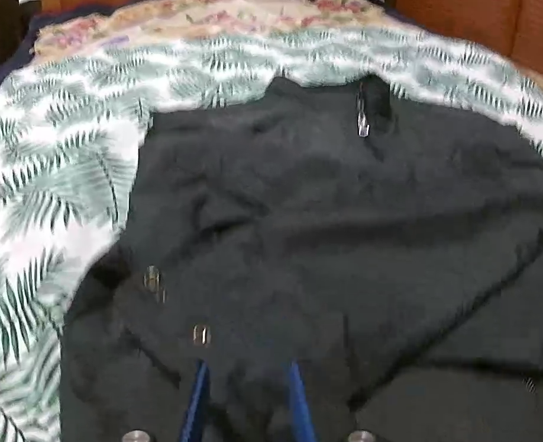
Prompt: What's the range from the camera to the spot at pixel 128,290? Reply in plain English.
Response: Roughly 21.2 centimeters.

Prompt: The spot at pixel 453,381 is how far from the camera? Reply in plain English.
Response: Somewhere near 16.6 centimeters.

Prompt: Is the spot at pixel 229,5 more distant from the camera than 50 centimeters?
Response: yes

Prompt: need distance the spot at pixel 128,290 to the spot at pixel 229,5
Reply in plain English.
Response: roughly 131.4 centimeters

Prompt: Measured from the camera, is the spot at pixel 266,204 farther than the spot at pixel 259,288?
Response: yes

Prompt: Which of these is closer to the viewer: the spot at pixel 89,332 or the spot at pixel 441,220? Reply in plain English.
Response: I'd say the spot at pixel 89,332.

Prompt: So how far is the spot at pixel 453,381 from the spot at pixel 441,220? Reply in plain English.
Response: Around 13.7 centimeters.

